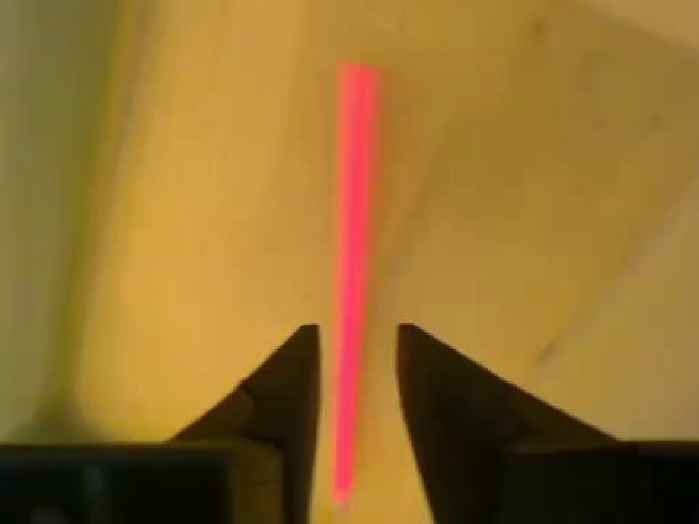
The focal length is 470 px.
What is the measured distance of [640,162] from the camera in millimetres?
135

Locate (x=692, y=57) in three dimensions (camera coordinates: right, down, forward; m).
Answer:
(0.086, -0.051, 0.124)

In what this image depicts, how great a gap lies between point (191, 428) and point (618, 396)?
0.151m

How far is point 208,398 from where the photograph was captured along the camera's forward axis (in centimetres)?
20.1

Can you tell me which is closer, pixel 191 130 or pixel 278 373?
pixel 278 373

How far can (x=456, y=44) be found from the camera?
0.436 feet

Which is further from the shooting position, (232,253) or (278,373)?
(232,253)

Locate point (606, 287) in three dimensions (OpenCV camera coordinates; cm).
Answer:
(7.8, 0.8, 14.9)

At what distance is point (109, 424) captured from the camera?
0.221m

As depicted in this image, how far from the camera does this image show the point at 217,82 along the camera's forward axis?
0.490ft

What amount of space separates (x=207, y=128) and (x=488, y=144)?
0.296ft

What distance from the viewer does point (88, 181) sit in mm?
168

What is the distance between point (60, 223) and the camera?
0.171 metres

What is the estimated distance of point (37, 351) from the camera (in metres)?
0.191

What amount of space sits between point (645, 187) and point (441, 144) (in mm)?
57

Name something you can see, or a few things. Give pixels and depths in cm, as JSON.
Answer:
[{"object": "pink pencil", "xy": [351, 219], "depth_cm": 15.8}]
